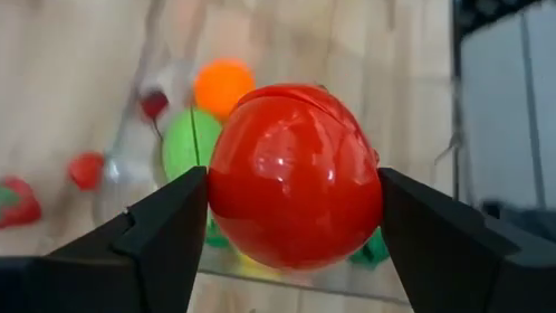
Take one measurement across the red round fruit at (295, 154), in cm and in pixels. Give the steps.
Physical size ≈ 5.3 cm
Edge pixels: (295, 84), (295, 268)
Size in pixels = 268 - 84 = 184 px
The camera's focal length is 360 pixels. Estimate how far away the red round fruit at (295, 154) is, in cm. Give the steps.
Depth = focal length · physical size / size in pixels = 360 · 5.3 / 184 = 10.4 cm
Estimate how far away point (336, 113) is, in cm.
10.5
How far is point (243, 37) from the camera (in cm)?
34.2
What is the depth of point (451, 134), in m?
0.433
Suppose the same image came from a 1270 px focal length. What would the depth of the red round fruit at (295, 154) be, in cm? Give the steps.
Depth = focal length · physical size / size in pixels = 1270 · 5.3 / 184 = 36.6 cm
